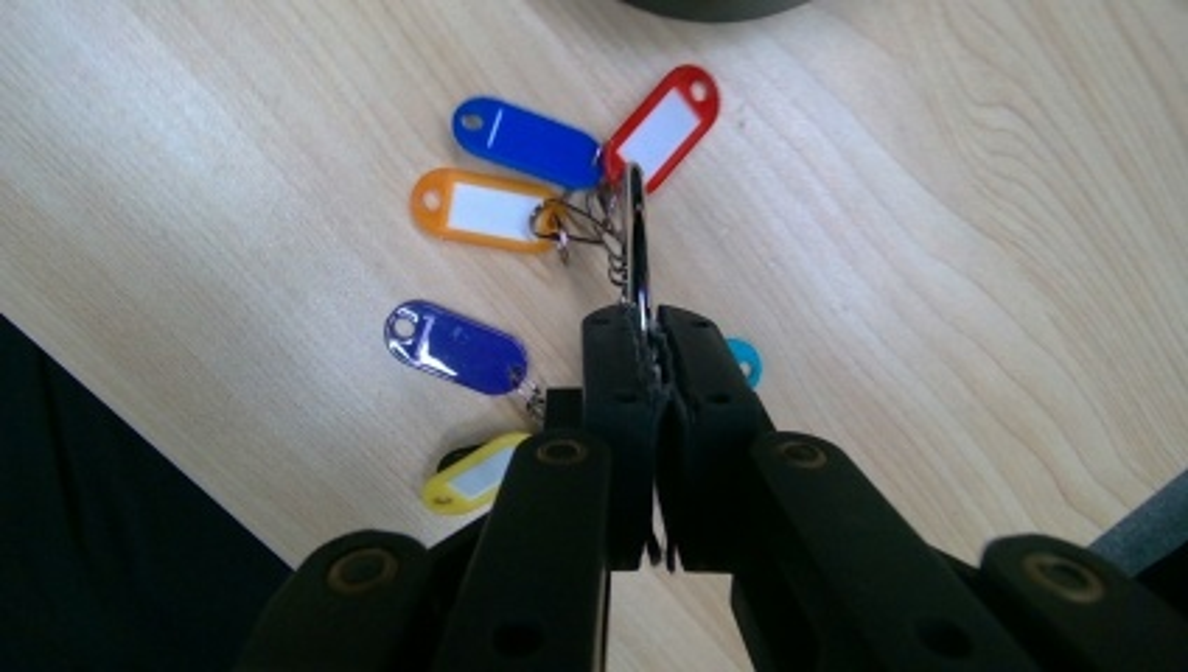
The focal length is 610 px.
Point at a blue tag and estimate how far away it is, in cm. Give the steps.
Location: (525, 144)
Opposite edges: (456, 116), (598, 168)
Size in the image = sqrt((598 - 456)**2 + (168 - 116)**2) = 151 px
Actual size ~ 4.5 cm
Distance from the camera = focal length * actual size / size in the image = 610 * 4.5 / 151 = 18.2 cm
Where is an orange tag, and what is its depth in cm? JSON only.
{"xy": [480, 211], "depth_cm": 19.1}
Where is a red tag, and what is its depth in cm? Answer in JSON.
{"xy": [665, 127], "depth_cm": 19.2}
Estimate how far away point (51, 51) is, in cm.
17.1
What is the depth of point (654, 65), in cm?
19.1
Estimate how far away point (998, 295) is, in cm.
22.3
